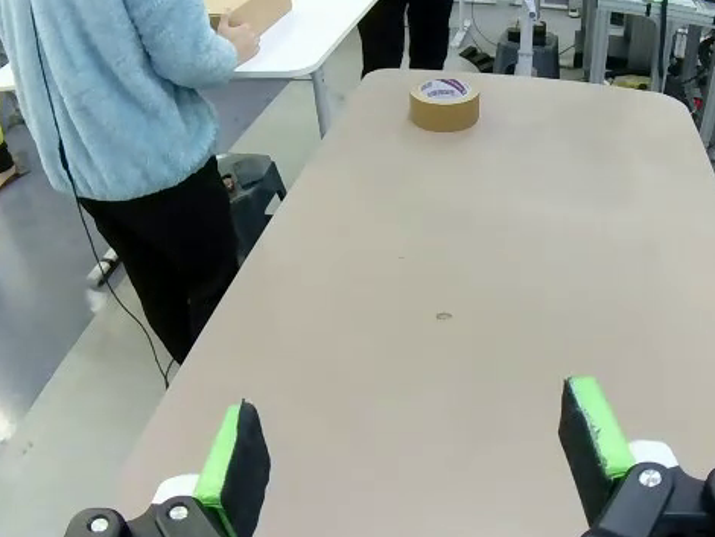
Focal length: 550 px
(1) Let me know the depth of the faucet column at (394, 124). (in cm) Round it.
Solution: No faucet column in view, so I can't say.
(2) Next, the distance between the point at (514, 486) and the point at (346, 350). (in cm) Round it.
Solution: About 21 centimeters
